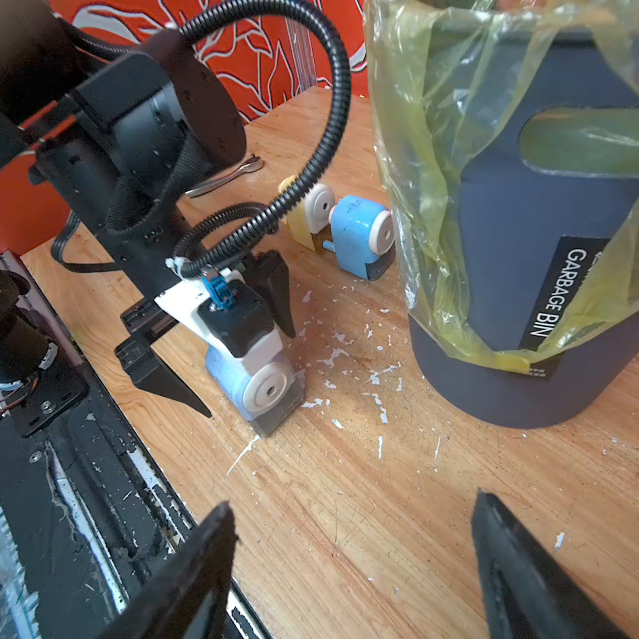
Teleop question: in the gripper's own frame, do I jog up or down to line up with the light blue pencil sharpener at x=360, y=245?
Down.
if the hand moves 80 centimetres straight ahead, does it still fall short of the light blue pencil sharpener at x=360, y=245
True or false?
False.
